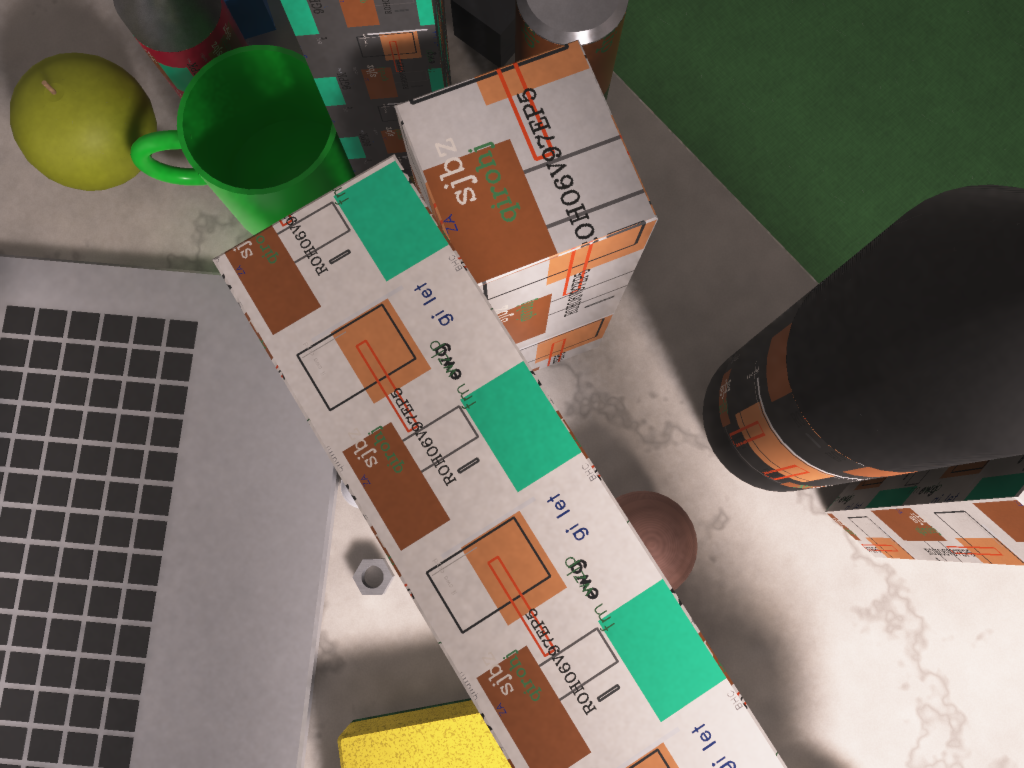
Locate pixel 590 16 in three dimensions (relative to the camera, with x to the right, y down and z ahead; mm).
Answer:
(36, -170, 401)

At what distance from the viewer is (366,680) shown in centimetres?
47.9

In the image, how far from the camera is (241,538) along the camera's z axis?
480mm

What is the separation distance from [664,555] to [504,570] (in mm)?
246

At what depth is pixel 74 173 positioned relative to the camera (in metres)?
0.480

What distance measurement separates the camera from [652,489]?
49.7cm

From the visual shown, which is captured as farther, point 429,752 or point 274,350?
point 429,752

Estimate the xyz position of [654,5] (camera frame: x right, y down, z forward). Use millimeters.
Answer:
(201, -534, 1227)

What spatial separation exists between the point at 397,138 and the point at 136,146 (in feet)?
0.493

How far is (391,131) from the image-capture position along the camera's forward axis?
0.413m

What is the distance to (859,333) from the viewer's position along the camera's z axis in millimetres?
279

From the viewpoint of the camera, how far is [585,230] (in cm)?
30.4

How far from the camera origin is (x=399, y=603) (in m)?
0.486

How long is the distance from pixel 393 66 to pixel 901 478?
307 millimetres

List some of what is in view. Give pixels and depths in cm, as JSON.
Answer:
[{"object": "mug", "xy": [252, 136], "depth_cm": 53.0}]

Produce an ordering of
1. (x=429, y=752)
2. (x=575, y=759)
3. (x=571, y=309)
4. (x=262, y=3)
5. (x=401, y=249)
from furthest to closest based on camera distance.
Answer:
(x=262, y=3)
(x=429, y=752)
(x=571, y=309)
(x=401, y=249)
(x=575, y=759)

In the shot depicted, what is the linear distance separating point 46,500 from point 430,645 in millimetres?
228

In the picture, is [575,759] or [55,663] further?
[55,663]
